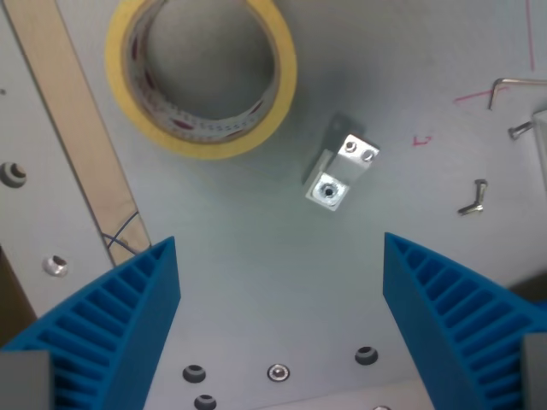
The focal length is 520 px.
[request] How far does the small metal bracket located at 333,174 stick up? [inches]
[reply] 1.3 inches
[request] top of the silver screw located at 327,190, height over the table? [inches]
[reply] 1.0 inches
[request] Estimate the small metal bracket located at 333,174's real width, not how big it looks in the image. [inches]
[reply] 1.1 inches
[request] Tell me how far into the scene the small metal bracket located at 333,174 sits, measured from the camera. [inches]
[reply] 12.8 inches
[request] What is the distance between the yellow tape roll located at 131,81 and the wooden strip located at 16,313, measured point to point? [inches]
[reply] 8.5 inches
